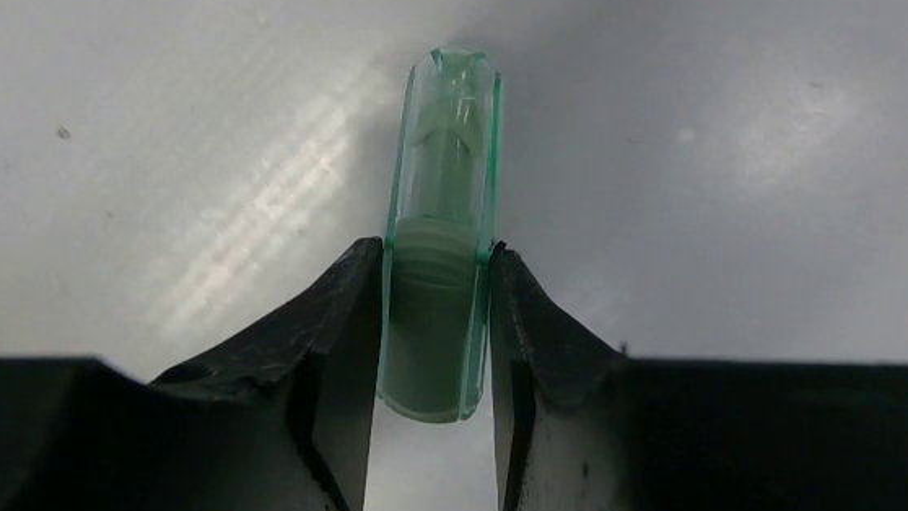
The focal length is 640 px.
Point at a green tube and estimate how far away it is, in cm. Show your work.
Location: (441, 199)
Endpoints: (426, 420), (453, 48)
Apparent size = sqrt((453 - 426)**2 + (420 - 48)**2) = 373 px
Physical size ~ 8.2 cm
Depth = focal length * physical size / apparent size = 640 * 8.2 / 373 = 14.1 cm
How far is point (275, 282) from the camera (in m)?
0.163
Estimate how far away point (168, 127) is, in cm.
15.6
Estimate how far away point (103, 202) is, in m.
0.158
